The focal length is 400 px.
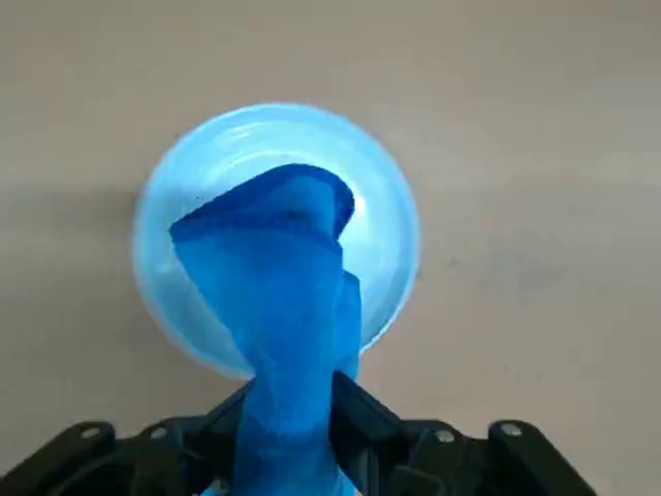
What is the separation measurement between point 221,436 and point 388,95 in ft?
0.89

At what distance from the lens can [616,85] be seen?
0.33m

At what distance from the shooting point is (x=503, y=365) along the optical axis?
34.9cm

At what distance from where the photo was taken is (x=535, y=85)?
12.54 inches

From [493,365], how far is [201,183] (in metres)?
0.28

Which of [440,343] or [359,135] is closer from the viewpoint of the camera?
[359,135]

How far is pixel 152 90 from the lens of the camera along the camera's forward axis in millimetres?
277

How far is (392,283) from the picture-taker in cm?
30.5

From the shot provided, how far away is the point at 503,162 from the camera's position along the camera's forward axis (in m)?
0.32

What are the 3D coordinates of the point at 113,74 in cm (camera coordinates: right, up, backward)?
(-15.2, 12.2, -27.2)

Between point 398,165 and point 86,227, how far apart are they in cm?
23.3

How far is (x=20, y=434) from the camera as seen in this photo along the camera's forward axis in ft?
0.97

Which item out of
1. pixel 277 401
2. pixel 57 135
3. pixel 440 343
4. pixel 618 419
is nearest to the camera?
pixel 277 401

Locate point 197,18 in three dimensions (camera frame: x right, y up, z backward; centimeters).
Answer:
(-9.4, 16.3, -27.5)

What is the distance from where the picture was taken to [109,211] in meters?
0.28

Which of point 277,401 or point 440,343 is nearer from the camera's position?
point 277,401

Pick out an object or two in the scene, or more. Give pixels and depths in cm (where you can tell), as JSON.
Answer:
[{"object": "plate", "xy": [387, 238], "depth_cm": 30.6}, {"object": "cloth", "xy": [291, 311]}]

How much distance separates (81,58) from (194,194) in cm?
11.6
